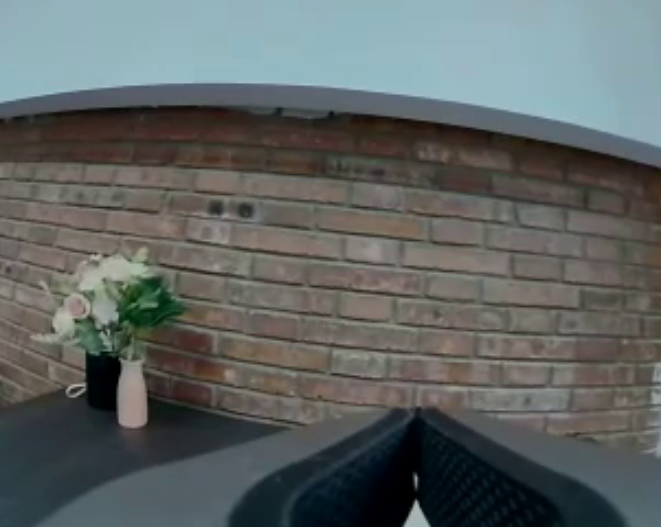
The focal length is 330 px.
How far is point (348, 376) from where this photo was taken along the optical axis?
0.68m

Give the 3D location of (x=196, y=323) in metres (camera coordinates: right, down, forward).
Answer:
(-0.298, 0.134, 0.739)

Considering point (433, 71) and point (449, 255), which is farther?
point (449, 255)

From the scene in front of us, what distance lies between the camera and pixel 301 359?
2.285 feet

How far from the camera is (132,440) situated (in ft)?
1.78

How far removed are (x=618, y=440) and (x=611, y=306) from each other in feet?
1.13

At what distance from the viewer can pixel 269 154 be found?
73.0cm

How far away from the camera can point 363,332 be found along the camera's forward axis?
0.68 m

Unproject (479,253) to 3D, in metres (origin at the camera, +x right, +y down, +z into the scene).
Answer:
(0.310, -0.018, 0.645)

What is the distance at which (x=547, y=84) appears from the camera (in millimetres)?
502

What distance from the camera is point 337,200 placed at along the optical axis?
0.70m

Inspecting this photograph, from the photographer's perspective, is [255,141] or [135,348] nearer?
[135,348]

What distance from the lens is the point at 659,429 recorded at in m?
0.54

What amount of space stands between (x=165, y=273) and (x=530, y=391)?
85.3 cm

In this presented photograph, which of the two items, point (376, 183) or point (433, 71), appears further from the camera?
point (376, 183)

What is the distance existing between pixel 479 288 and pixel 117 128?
986 mm

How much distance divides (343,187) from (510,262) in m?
0.39

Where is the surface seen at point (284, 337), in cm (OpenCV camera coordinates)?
(-9.8, 15.4, 70.5)

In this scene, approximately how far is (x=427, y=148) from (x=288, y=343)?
1.683 feet

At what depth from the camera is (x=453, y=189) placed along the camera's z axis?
2.165 ft

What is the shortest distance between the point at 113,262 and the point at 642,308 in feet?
3.57
